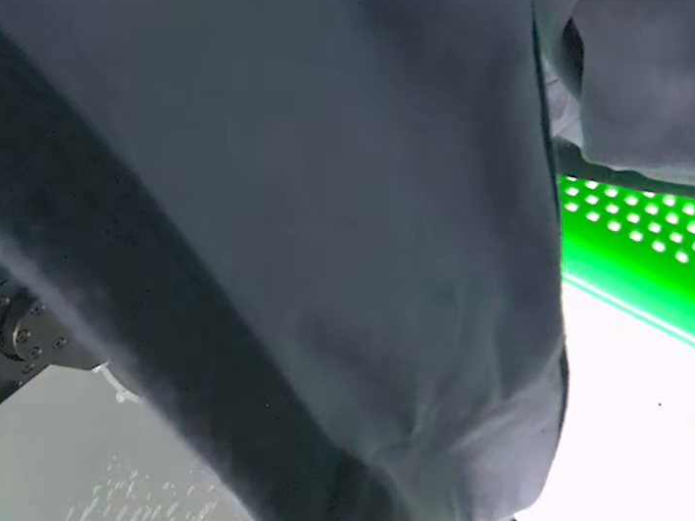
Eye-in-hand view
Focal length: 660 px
between point x=657, y=243 and point x=33, y=510 which is further from camera
point x=33, y=510
What's the camera depth reading for point x=646, y=309?
199 millimetres
What distance separates point x=33, y=510 from point x=669, y=70?
617 millimetres
please estimate depth for point x=669, y=70
147 millimetres
distance camera point x=40, y=494
588 millimetres
I want to know how far point x=640, y=116 is from the camera.
156 millimetres
